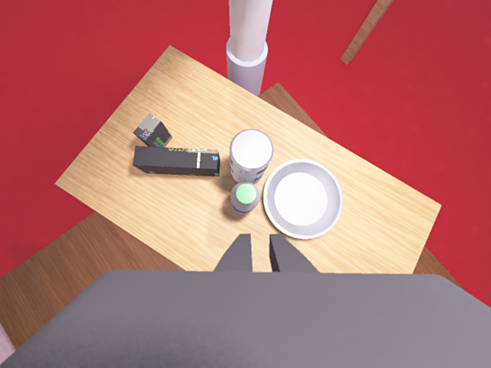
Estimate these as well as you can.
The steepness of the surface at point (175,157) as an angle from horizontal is 0°.
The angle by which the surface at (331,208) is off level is 33°.
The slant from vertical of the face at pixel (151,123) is 90°.
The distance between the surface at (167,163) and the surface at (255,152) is 6 inches.
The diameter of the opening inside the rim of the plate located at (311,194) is 6 inches.
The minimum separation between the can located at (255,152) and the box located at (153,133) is 5 inches.
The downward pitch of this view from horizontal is 79°.
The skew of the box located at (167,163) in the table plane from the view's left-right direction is 2°.
